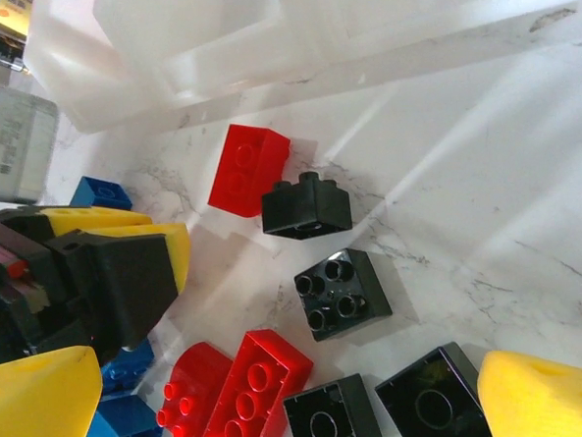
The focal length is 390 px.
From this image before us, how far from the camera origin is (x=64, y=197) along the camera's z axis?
39.2 cm

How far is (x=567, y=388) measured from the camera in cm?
7.1

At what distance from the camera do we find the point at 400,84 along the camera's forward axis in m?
0.18

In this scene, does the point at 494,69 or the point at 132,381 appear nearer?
the point at 494,69

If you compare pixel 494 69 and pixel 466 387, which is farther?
pixel 494 69

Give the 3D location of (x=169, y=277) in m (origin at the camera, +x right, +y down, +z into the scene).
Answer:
(-0.063, 0.031, 0.200)

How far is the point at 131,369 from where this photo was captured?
25.5 cm

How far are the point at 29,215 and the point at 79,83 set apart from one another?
0.542ft

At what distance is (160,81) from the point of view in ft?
0.77

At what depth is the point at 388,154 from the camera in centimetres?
18.2

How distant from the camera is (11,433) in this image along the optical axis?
0.213 ft

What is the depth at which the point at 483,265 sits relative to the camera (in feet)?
0.49

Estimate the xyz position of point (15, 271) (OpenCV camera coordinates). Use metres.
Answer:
(-0.108, 0.021, 0.148)

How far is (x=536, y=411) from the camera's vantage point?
0.243 ft

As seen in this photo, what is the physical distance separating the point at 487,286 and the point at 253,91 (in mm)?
174

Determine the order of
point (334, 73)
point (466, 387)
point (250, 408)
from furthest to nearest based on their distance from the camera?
point (334, 73) > point (250, 408) > point (466, 387)

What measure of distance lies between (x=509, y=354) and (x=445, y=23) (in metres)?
0.12

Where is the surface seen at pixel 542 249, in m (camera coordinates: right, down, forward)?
(0.091, 0.011, 0.140)

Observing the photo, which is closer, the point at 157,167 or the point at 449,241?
the point at 449,241

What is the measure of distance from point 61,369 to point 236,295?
0.496ft

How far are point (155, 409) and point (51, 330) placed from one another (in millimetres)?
139

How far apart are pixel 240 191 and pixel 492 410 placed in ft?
0.50

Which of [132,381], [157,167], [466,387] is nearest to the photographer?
[466,387]
